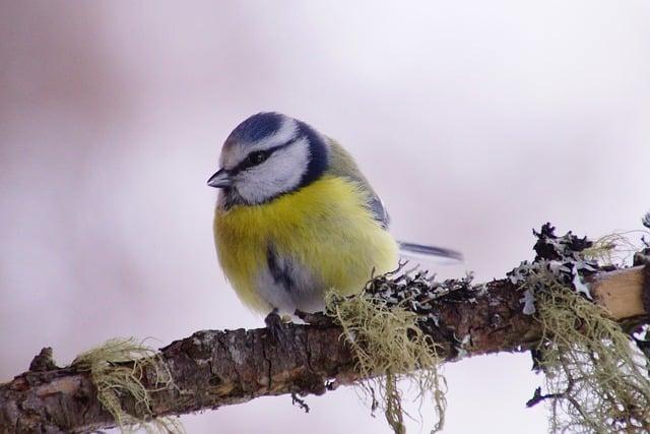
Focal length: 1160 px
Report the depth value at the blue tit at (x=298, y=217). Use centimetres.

Roughly 37.4 centimetres.

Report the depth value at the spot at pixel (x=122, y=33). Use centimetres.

Roughly 42.7 centimetres.

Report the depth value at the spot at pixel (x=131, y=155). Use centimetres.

Roughly 43.8 centimetres.

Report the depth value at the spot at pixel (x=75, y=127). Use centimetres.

Roughly 43.0 centimetres.

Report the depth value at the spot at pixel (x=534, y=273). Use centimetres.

Roughly 31.5 centimetres.

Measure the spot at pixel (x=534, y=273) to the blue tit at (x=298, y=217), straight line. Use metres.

Roughly 0.090 metres.

